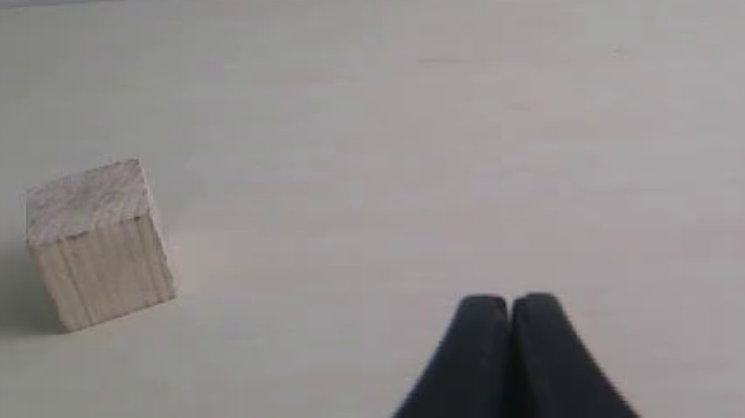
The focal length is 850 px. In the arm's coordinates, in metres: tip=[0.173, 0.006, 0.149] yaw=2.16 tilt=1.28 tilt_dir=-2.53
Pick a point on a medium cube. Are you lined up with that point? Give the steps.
Medium cube: pixel (101, 241)
Spot straight below the gripper: below the picture
Error right in the picture ≈ -0.179 m
Error up in the picture ≈ 0.191 m
Picture right, in the arm's axes = (cos(yaw), sin(yaw)) = (cos(2.16), sin(2.16)) = (-0.556, 0.831)
Picture up, in the arm's axes = (-sin(yaw), cos(yaw)) = (-0.831, -0.556)
Move = error right × picture right + error up × picture up = -0.179 × (-0.556, 0.831) + 0.191 × (-0.831, -0.556) = (-0.059, -0.255) m
Goal = tip + move = (0.173, 0.006) + (-0.059, -0.255) = (0.114, -0.249) m
Distance to move = √((-0.059)² + (-0.255)²) = 0.262 m
Lined up (within 0.02 m)? 0.262 ≥ 0.02, so no
